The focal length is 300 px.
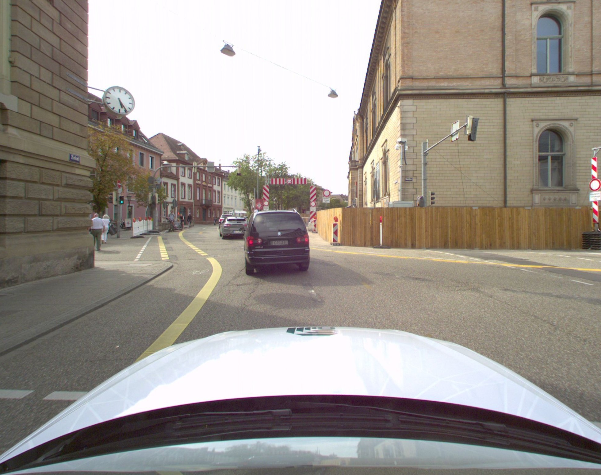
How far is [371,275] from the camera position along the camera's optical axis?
25.3ft

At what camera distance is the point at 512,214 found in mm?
14019

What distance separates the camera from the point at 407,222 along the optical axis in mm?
14468

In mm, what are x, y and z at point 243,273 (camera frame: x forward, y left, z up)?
(8397, 1583, -959)

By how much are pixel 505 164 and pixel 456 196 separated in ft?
12.1

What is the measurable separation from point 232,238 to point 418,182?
1250 cm

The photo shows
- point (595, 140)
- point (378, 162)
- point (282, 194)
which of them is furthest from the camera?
point (282, 194)

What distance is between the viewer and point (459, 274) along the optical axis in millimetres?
7856

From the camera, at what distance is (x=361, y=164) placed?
47.2 m

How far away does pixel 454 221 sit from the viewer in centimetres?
1422

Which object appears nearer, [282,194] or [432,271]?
[432,271]

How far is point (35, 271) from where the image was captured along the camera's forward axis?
7184 mm

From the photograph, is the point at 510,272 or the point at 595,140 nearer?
the point at 510,272

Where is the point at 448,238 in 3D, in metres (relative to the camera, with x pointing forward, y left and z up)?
(14.28, -7.17, -0.03)

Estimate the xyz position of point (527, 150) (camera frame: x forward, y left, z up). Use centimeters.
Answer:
(1851, -1466, 557)

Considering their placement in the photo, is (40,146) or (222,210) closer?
(40,146)

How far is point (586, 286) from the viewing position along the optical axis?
6699mm

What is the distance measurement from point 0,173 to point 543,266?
1297 cm

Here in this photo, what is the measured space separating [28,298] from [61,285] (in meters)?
1.07

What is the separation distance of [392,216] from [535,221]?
6696 millimetres

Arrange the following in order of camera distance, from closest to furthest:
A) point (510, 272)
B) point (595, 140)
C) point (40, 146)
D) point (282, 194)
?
point (40, 146) < point (510, 272) < point (595, 140) < point (282, 194)

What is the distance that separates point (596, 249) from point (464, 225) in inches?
230

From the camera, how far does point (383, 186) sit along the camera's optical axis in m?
26.7
